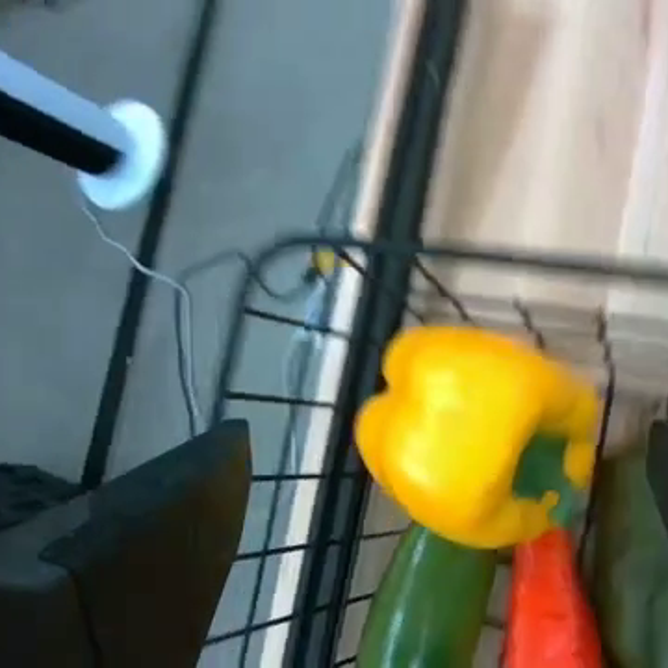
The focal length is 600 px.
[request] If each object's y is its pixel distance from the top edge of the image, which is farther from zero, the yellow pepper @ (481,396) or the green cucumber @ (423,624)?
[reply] the green cucumber
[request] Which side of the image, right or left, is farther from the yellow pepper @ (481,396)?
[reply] left
